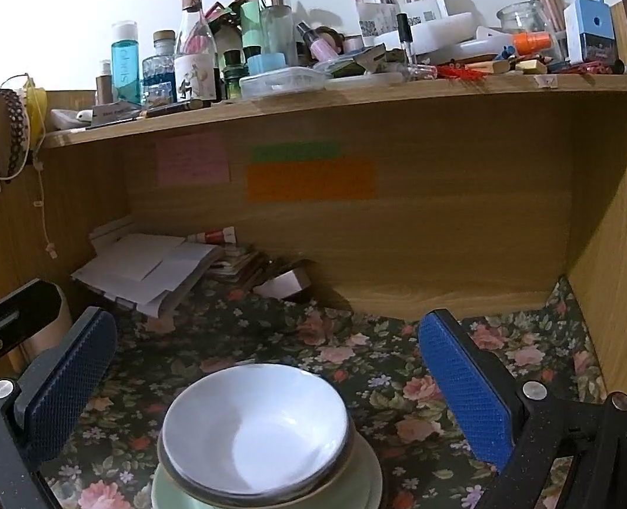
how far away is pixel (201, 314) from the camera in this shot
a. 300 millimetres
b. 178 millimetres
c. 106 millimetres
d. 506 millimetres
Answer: d
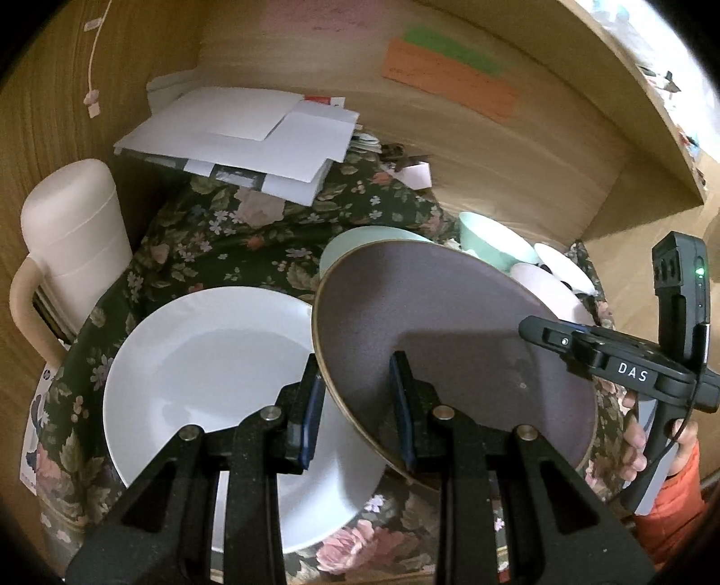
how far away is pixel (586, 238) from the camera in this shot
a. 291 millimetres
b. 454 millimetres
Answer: b
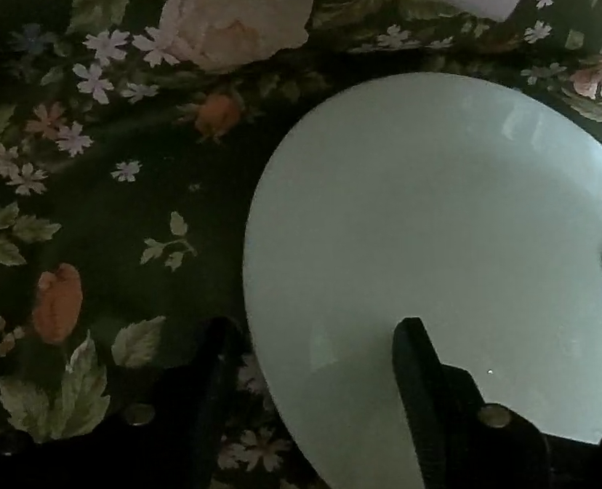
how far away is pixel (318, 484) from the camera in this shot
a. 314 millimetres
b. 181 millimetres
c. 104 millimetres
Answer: c
